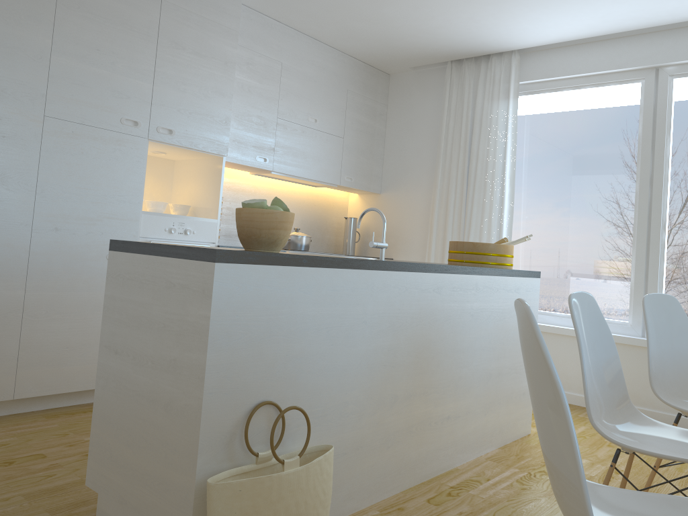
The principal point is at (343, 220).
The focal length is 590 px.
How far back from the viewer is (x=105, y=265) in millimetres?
3351

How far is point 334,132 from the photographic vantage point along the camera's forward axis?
5.12 m

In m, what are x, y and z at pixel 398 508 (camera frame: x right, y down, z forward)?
(0.21, 1.11, 2.30)

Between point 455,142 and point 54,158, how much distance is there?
3186 millimetres

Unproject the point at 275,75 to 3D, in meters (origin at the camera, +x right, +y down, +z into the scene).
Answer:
(-0.52, -1.11, 4.58)

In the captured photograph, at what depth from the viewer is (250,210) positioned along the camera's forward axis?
198 centimetres

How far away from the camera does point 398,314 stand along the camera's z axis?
2417mm

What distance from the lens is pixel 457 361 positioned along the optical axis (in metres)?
2.80

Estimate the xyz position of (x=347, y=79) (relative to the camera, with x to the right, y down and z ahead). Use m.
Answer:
(0.03, -1.24, 5.23)

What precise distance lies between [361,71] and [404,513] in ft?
13.0

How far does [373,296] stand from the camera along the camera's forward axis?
2287 mm

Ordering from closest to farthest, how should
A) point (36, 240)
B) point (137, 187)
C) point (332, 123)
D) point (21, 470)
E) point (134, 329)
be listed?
point (134, 329) < point (21, 470) < point (36, 240) < point (137, 187) < point (332, 123)

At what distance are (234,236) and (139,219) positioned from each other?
135cm

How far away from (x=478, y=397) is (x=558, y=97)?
275 centimetres

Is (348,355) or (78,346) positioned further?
(78,346)

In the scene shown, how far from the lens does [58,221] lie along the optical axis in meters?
3.14

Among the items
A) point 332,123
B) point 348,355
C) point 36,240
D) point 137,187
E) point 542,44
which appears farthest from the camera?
point 332,123

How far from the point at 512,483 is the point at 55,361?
7.78ft

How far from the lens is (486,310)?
301 centimetres

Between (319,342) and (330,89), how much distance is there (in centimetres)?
337

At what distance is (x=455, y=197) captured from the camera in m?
5.05

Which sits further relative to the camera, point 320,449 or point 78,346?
point 78,346

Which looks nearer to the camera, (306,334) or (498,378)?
(306,334)
